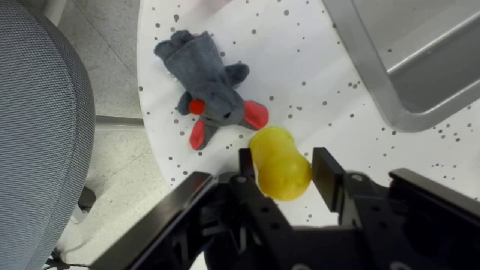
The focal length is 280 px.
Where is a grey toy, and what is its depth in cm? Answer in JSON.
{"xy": [210, 99], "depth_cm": 14.1}
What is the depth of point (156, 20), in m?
0.165
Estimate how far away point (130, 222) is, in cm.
87.8
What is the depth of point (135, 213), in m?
0.866
